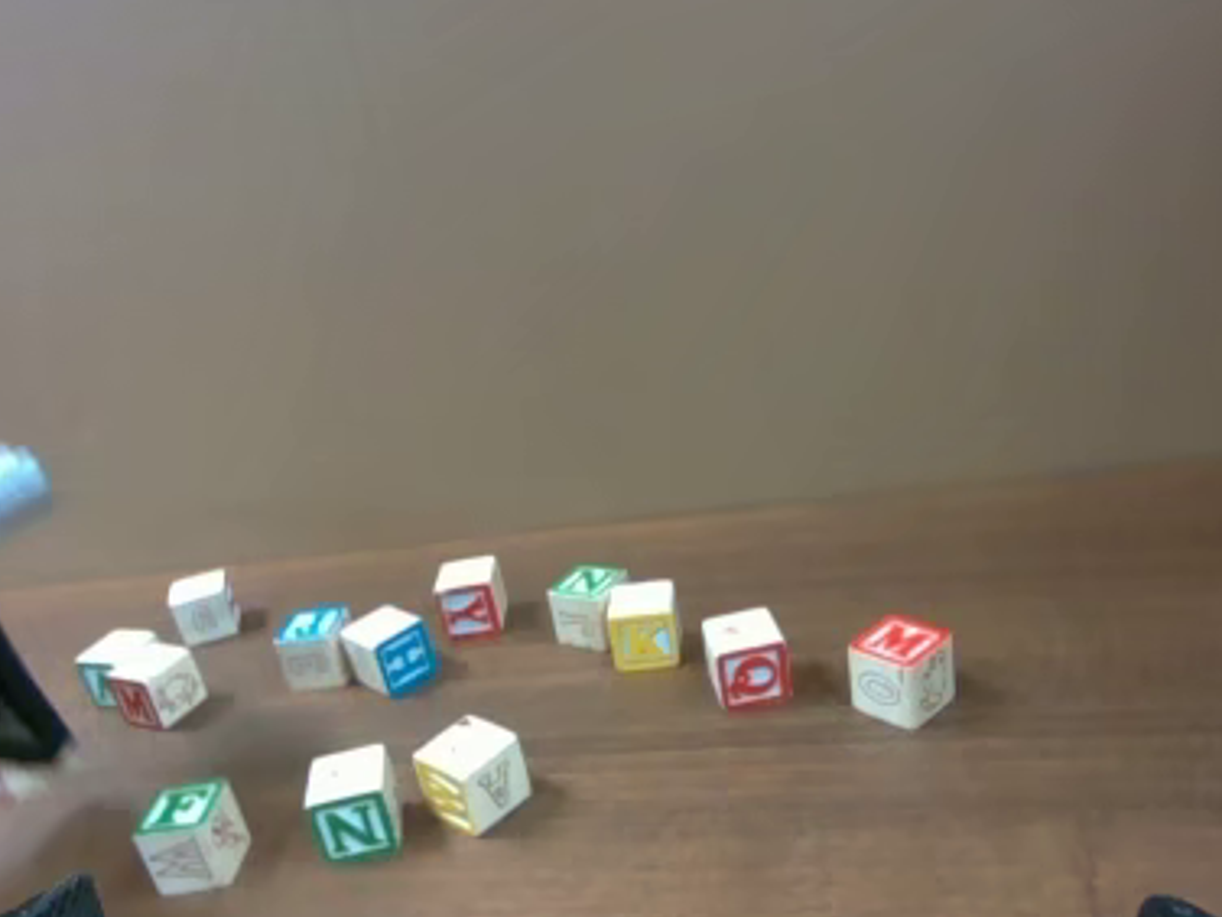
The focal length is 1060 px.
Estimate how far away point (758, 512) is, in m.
0.611
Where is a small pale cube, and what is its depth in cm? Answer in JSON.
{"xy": [352, 795], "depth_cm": 38.5}
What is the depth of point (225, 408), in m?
0.638
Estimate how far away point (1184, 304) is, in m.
0.537
